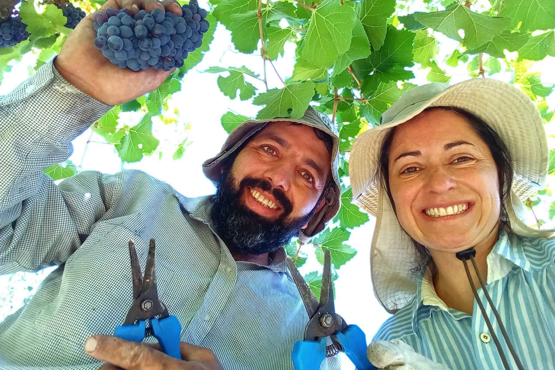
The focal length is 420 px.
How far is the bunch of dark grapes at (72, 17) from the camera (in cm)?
58.2
